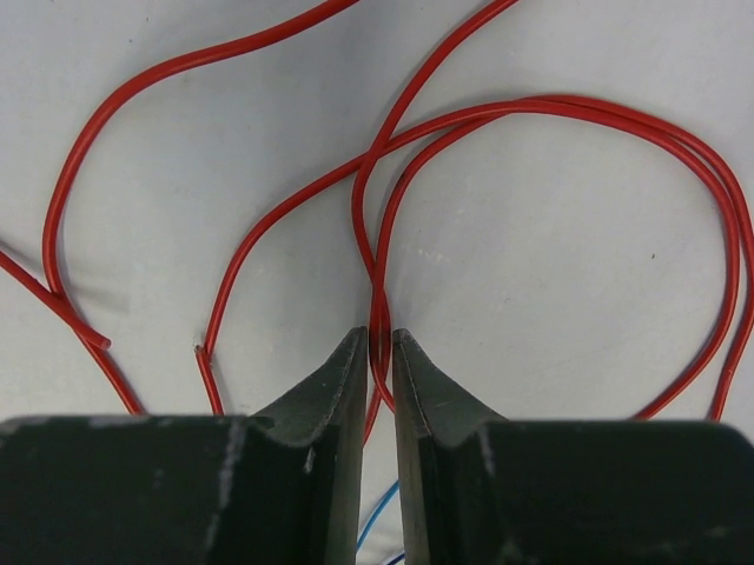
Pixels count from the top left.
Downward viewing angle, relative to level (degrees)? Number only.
65
